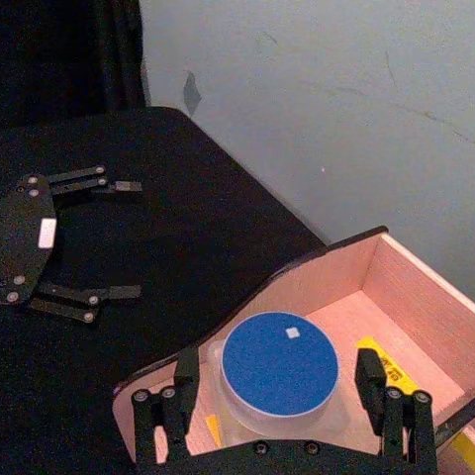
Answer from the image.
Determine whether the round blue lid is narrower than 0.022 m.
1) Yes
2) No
2
